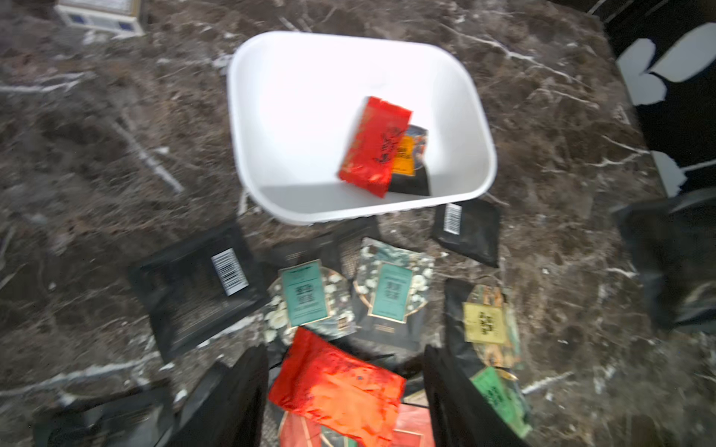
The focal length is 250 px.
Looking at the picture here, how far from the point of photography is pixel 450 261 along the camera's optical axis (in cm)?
28.7

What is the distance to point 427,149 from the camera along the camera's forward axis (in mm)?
307

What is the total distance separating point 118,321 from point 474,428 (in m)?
0.249

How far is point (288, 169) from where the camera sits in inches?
10.15

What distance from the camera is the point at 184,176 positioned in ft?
0.758

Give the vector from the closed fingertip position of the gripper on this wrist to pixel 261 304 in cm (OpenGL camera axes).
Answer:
(-7.9, -2.1, -12.5)

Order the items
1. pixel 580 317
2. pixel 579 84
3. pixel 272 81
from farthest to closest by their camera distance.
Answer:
pixel 579 84 → pixel 580 317 → pixel 272 81

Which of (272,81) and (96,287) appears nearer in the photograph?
(96,287)

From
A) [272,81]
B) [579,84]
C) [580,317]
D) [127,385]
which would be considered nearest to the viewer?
[127,385]

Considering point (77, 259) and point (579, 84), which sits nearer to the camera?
point (77, 259)

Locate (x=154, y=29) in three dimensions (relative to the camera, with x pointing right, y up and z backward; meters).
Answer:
(-0.202, 0.181, -0.257)

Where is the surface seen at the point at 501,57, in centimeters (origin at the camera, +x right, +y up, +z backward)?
(24.1, 24.1, -40.3)

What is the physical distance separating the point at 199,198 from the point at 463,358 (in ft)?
0.977

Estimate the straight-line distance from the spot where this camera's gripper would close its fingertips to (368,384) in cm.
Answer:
14.1

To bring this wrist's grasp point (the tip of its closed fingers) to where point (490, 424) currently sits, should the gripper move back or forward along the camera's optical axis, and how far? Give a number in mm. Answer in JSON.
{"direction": "back", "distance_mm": 33}

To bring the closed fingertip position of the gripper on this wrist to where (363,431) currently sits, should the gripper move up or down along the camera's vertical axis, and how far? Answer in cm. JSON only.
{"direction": "down", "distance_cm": 11.0}

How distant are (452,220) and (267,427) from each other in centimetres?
26.8

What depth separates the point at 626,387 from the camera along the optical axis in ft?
1.015

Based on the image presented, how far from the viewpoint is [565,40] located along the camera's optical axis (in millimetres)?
468

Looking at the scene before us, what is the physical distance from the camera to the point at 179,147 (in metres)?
0.236

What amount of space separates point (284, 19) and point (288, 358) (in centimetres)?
35.0

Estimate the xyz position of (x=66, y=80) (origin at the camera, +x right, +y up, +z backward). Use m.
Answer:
(-0.255, 0.114, -0.223)

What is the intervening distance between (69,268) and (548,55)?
27.05 inches

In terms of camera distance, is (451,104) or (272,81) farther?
(451,104)

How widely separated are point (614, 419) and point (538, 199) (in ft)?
0.839

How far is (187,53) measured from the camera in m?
0.260

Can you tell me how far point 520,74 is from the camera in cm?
40.6
